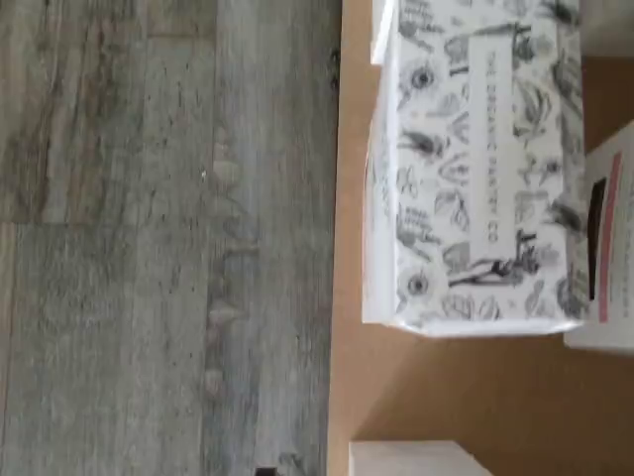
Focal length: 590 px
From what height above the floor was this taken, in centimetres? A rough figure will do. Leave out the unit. 45
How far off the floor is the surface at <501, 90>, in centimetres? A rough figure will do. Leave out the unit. 26
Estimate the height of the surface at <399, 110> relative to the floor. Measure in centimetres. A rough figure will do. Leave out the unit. 25
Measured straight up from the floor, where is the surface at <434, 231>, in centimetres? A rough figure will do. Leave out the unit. 26
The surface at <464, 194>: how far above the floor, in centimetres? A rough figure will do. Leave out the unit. 26
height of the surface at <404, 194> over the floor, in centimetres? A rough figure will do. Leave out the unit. 25
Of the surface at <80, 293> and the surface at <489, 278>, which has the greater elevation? surface at <489, 278>
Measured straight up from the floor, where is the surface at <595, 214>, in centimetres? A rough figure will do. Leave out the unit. 12
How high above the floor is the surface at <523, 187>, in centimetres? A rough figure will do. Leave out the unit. 26
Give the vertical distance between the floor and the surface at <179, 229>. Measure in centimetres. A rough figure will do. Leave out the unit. 0
